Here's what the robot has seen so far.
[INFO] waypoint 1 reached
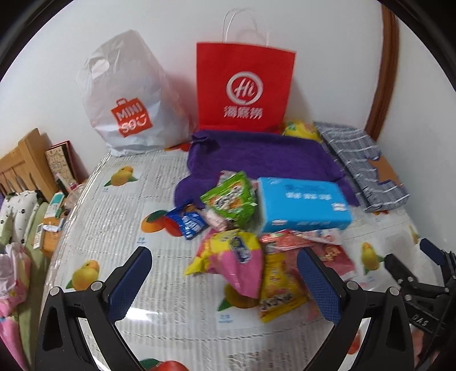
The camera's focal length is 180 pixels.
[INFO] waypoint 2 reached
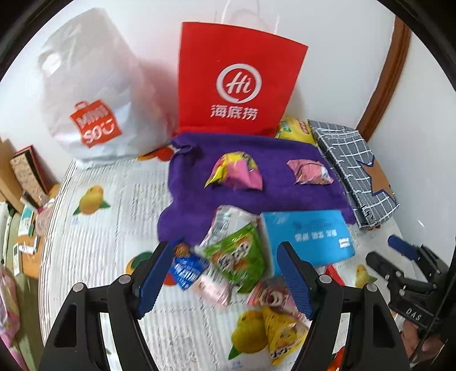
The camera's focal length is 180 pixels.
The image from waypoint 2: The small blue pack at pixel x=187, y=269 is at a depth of 21.1 centimeters.
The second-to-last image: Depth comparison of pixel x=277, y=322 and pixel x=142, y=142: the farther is pixel x=142, y=142.
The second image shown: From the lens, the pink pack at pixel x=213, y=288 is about 19.8 centimeters away.
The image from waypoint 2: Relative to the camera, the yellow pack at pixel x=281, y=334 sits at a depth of 15.2 centimeters.
